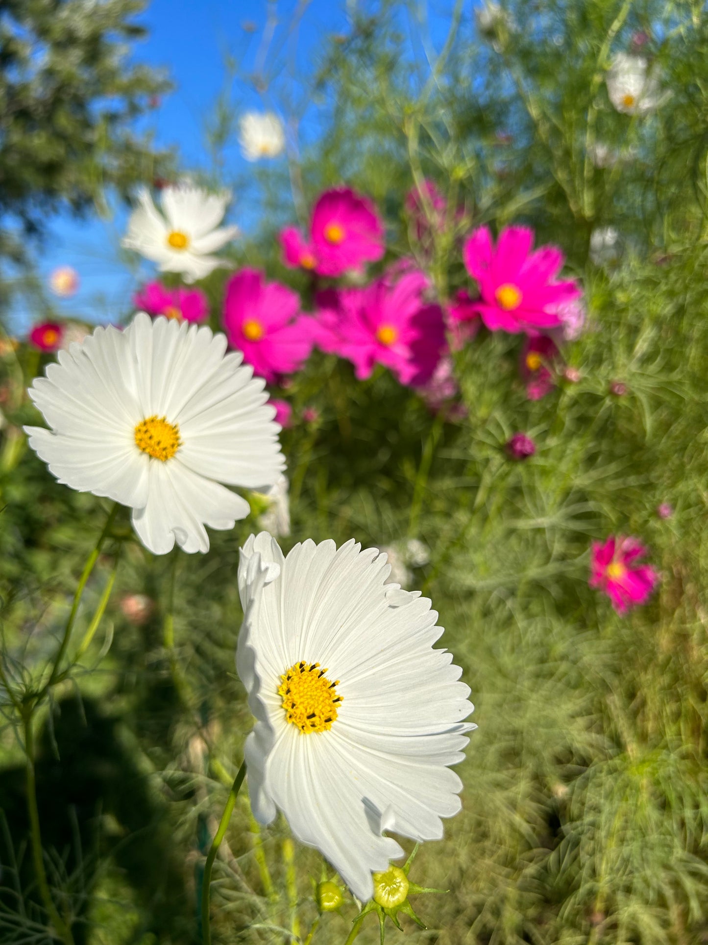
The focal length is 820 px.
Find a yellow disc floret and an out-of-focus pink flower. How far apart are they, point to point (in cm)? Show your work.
Yellow disc floret: pixel (308, 698), depth ≈ 17.7 cm
Out-of-focus pink flower: pixel (384, 328), depth ≈ 39.4 cm
Gap in the image plane ≈ 12.1 cm
Depth gap = 39.4 - 17.7 = 21.7 cm
Distance = √(gap in the image plane² + depth gap²) = √(12.1² + 21.7²) = 24.8 cm
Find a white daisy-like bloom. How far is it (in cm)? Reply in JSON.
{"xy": [347, 705], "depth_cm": 18.7}
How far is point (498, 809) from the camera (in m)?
0.368
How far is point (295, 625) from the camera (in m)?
0.185
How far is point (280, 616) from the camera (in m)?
0.181
